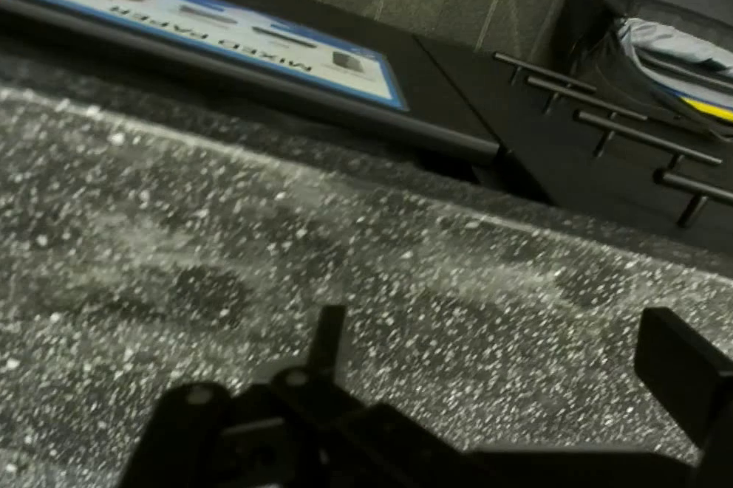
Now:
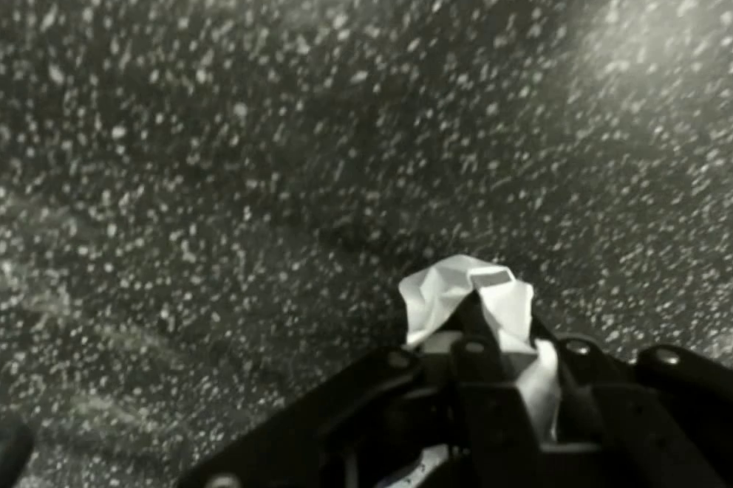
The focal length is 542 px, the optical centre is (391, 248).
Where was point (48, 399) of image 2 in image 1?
out of view
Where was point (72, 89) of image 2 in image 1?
[109, 429]
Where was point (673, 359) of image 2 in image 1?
on the gripper
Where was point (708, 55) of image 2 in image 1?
[431, 358]
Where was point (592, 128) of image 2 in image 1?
[382, 395]
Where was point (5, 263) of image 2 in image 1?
out of view
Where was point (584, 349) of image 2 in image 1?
on the gripper
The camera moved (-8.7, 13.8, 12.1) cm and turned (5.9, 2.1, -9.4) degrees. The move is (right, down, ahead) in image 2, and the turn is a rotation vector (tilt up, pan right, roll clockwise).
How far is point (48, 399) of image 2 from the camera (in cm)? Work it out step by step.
Match in image 1: out of view, so can't triangulate
Depth ≈ 18.5 cm
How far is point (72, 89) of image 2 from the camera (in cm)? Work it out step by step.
Match in image 1: (109, 429)
Lens distortion: small
With the camera's turn undone = (109, 429) rotated by (-5.9, -2.1, 9.4) degrees = (40, 444)
Shift in y = 444 - 89 = 355 px
Pixels from centre = 444 - 248 = 196 px
Depth = (focal length * move down - pixels from centre * move ahead) / shift = (542 * 13.8 - 196 * 12.1) / 355 = (7479.6 - 2371.6) / 355 = 5108 / 355 = 14.4 cm
